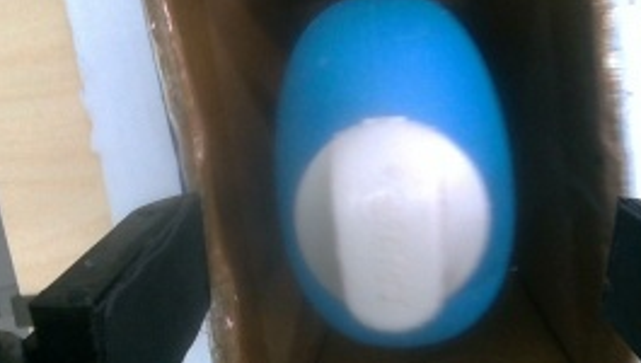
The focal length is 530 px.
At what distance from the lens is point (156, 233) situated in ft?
0.28

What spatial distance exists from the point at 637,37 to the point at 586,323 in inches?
7.27

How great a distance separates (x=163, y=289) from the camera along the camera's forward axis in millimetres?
82

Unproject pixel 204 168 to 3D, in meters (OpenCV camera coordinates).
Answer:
(-0.028, -0.003, 0.128)

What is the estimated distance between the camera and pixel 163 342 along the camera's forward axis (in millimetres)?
82

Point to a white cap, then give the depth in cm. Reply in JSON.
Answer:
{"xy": [390, 226], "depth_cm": 8.2}

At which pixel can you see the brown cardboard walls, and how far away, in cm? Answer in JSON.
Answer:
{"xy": [231, 139], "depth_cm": 14.6}

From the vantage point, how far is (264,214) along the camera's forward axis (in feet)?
0.53

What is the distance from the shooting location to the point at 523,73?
155 millimetres

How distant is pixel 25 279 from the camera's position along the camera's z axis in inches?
13.58

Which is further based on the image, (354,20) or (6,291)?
(6,291)

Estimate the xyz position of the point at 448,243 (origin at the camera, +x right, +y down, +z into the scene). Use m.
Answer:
(0.020, 0.010, 0.082)

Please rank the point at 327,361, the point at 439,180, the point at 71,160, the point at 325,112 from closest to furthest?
the point at 439,180 < the point at 325,112 < the point at 327,361 < the point at 71,160

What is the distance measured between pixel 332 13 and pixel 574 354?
0.11 meters

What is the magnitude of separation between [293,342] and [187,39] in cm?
9.9

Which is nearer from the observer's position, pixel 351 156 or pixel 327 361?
pixel 351 156

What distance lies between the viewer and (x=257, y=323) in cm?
14.5

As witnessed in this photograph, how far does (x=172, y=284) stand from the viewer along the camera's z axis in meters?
0.09

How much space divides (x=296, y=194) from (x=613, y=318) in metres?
0.06
